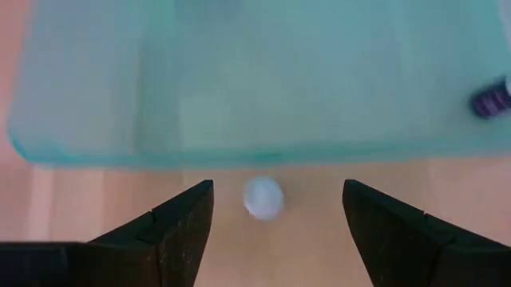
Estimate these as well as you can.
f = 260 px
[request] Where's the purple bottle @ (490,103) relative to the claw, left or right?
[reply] Right
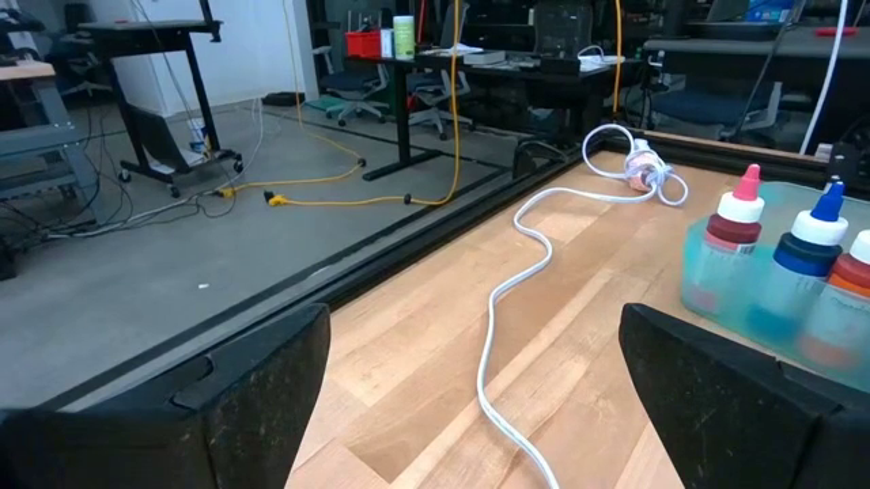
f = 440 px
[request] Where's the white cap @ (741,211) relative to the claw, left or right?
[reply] Right
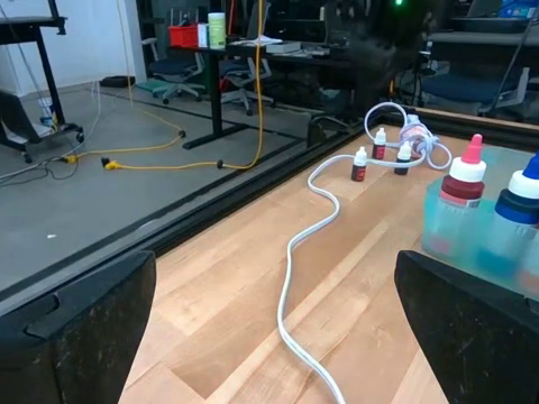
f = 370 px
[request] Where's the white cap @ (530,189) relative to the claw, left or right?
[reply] Right
